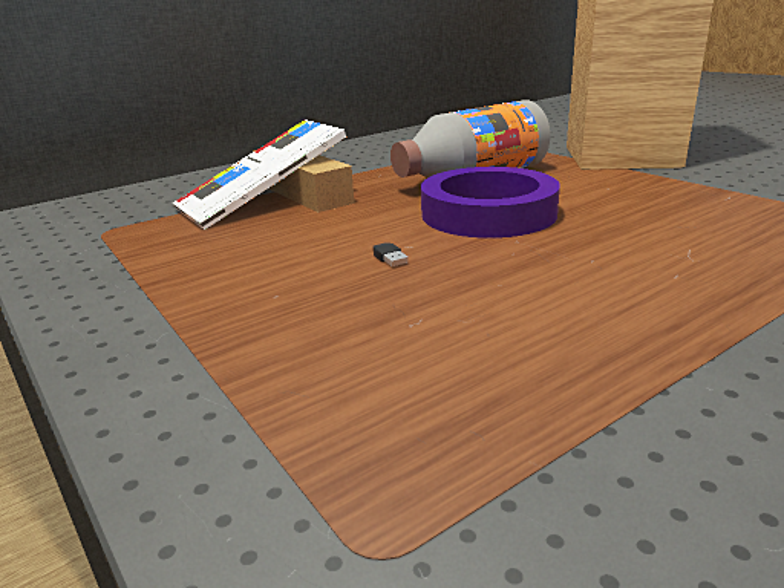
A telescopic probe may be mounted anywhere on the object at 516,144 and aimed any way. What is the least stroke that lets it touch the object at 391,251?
About 0.117 m.

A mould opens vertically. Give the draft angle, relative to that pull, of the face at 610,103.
About 0 degrees.

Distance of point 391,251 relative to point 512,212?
About 0.092 m.

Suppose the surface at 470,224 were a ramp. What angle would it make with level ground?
About 90 degrees.

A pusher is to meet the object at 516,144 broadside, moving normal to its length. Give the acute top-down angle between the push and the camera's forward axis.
About 33 degrees.

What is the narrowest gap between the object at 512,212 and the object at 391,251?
About 0.051 m.

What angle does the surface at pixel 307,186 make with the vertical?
About 0 degrees.

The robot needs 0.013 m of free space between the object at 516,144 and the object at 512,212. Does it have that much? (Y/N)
N.

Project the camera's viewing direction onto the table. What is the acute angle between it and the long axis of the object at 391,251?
About 26 degrees.

